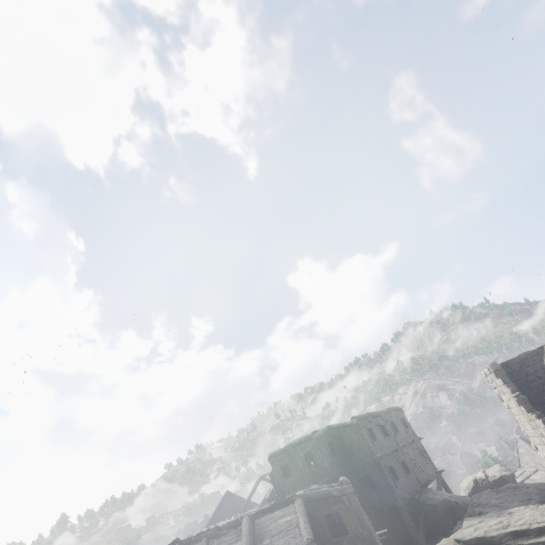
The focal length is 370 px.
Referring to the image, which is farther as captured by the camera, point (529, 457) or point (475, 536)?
point (529, 457)

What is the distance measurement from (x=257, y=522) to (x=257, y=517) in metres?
1.39

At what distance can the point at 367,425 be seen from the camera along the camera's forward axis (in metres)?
26.8

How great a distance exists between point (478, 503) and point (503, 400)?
19.6ft

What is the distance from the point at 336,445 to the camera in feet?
86.5

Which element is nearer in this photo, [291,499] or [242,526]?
[242,526]

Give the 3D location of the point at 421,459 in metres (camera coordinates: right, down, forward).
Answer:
(11.84, 15.38, 29.58)

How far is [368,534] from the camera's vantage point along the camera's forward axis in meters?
15.0

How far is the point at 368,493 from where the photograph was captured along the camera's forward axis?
2438 centimetres

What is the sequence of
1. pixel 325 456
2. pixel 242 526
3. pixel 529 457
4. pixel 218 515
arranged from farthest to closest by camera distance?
pixel 218 515
pixel 529 457
pixel 325 456
pixel 242 526

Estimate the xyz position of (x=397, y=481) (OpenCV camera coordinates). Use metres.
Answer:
(8.30, 14.34, 24.56)

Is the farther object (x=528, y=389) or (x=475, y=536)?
(x=528, y=389)

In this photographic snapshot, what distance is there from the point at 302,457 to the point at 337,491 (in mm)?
10261

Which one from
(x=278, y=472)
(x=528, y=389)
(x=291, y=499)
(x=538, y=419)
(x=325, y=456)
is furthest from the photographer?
(x=278, y=472)

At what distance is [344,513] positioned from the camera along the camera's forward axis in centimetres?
1550

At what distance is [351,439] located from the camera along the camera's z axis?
26094 mm

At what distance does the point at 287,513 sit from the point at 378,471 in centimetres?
1158

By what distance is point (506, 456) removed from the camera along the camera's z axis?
188 feet

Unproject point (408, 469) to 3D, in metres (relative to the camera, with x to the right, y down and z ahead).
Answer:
(9.96, 14.82, 27.09)

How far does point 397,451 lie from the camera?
27.4 m

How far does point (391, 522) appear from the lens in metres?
25.0

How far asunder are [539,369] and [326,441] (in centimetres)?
1390

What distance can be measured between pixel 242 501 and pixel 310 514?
126 feet
